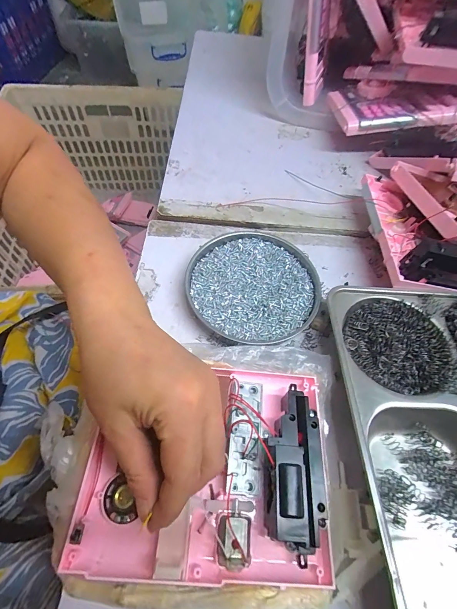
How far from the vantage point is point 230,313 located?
0.307 meters

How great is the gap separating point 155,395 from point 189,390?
0.059ft

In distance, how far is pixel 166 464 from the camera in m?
0.162

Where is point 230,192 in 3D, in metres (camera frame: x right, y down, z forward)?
(0.003, -0.149, 0.405)

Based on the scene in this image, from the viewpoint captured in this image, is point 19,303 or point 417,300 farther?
point 19,303

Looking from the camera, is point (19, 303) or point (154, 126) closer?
point (19, 303)

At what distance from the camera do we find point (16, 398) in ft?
0.954

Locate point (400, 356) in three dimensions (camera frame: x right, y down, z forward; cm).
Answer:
(15.2, 4.6, 26.8)

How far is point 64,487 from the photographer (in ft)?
0.667

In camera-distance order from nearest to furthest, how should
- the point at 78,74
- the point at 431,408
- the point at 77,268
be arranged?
the point at 77,268 < the point at 431,408 < the point at 78,74

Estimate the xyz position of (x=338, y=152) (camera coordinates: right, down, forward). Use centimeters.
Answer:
(17.1, -23.7, 47.3)

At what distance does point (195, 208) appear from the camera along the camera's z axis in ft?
1.258

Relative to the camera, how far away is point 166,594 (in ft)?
0.571

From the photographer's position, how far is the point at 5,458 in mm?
266

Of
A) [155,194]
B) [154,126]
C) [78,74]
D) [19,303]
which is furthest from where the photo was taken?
[78,74]

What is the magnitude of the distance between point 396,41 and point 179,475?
581 mm

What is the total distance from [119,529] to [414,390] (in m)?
0.243

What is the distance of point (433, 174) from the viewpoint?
385 mm

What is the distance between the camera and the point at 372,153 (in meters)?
0.460

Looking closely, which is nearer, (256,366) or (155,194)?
(256,366)

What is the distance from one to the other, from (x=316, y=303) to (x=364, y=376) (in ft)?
0.294

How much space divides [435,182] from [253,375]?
35.9 centimetres

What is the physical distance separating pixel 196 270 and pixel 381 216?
0.224 meters
